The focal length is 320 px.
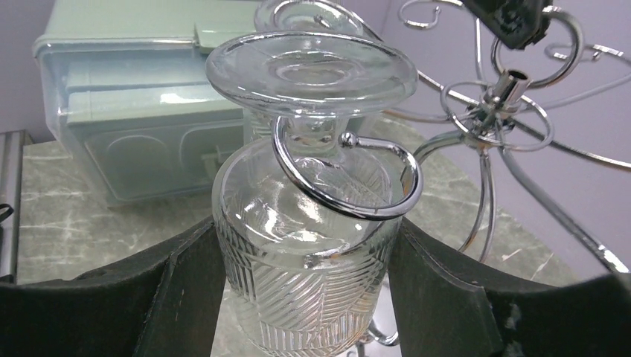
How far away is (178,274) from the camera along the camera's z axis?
90mm

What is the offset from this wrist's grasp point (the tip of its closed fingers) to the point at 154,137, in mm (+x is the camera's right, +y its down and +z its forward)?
(-185, -64, 219)

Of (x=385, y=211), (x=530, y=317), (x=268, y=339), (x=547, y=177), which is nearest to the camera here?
(x=530, y=317)

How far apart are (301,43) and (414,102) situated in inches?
26.42

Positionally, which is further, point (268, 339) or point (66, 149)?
point (66, 149)

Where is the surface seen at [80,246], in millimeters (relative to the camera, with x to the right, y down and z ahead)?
(-310, 90, 411)

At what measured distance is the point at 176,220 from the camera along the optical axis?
1.512ft

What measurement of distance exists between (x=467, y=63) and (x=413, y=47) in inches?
5.59

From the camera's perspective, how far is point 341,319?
108mm

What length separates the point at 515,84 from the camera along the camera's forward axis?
0.15 metres

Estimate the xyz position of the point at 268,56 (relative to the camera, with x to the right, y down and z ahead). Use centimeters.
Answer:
(-1.6, -3.6, 9.5)

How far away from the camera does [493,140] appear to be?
16.4cm

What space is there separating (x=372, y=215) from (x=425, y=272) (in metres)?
0.02

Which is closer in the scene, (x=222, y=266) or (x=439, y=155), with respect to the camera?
(x=222, y=266)

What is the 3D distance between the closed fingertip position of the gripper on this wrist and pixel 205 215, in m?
0.37

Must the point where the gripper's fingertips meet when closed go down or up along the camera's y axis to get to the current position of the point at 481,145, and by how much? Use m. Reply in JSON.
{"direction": "up", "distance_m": 0.035}

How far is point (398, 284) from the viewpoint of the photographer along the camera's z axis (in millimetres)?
121

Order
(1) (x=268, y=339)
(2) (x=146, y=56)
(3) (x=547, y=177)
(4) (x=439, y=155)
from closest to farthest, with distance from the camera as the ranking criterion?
(1) (x=268, y=339), (2) (x=146, y=56), (3) (x=547, y=177), (4) (x=439, y=155)

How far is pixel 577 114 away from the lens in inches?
18.40

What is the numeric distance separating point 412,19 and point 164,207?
0.60m

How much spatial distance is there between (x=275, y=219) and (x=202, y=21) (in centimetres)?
40.2

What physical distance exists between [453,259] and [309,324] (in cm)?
5.2

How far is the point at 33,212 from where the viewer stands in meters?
0.43

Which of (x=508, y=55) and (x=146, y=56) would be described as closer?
(x=146, y=56)

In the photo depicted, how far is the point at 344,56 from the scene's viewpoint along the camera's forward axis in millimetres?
99

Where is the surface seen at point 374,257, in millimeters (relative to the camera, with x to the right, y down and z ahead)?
(17, 25, 101)

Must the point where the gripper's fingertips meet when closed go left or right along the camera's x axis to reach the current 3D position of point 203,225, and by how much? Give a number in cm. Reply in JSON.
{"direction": "left", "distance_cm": 3.8}
